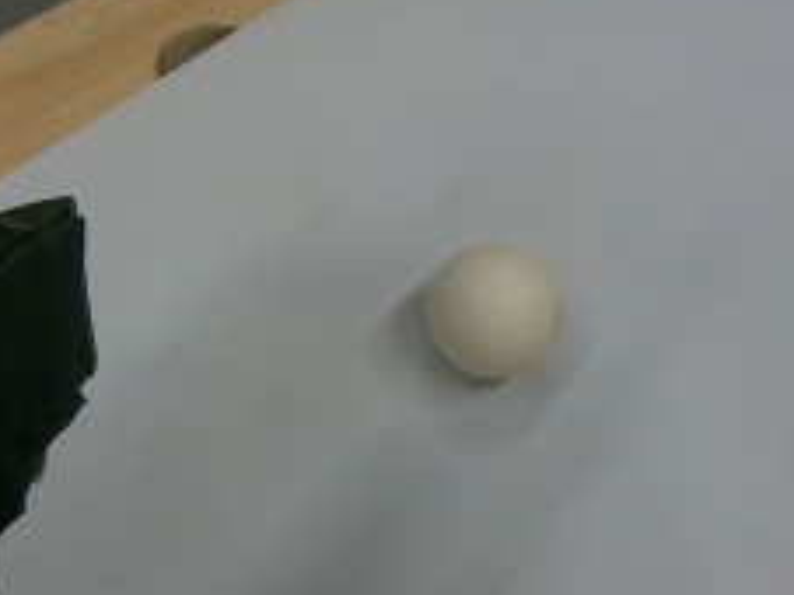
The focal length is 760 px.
Please work out how wide the ball @ <491, 309> is. Report lengths in metres.
0.040

